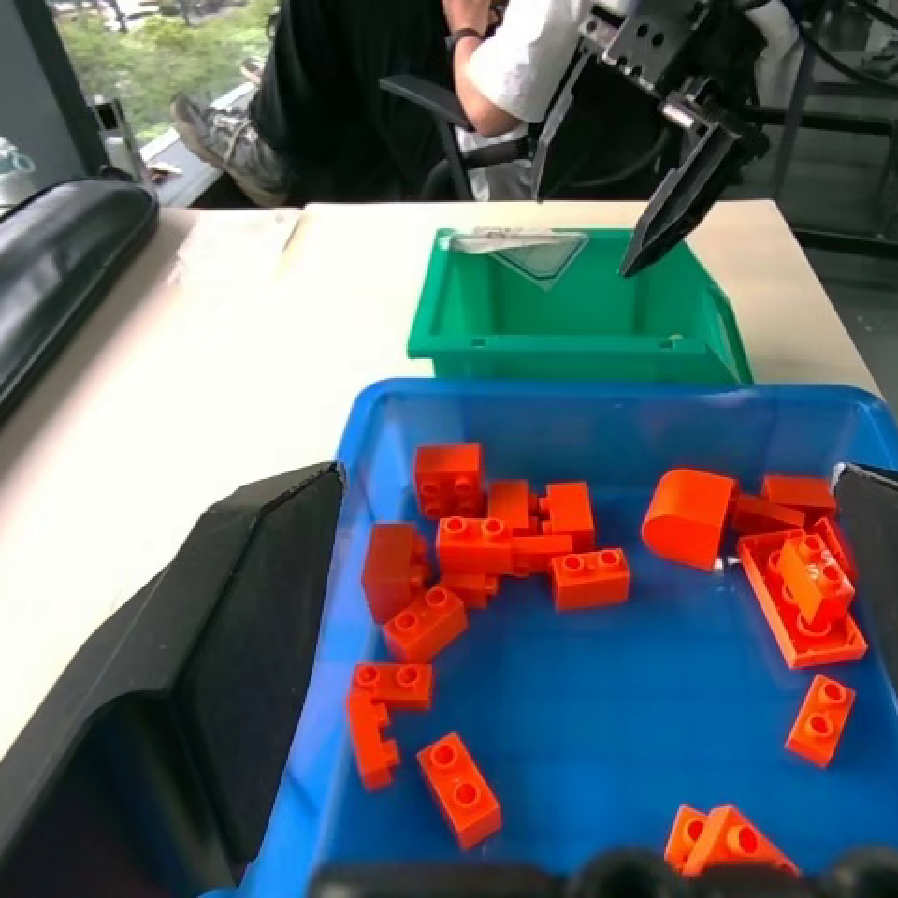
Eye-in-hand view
To grasp the larger orange block located at x=461, y=790, the gripper must open about 1.6cm.
The segment joining the orange brick located at x=822, y=719 and the larger orange block located at x=461, y=790 has a length of 12.6cm.
Along its longest axis, the larger orange block located at x=461, y=790 measures 3.3cm.
The orange brick located at x=822, y=719 lies at roughly 25.6cm from the camera.
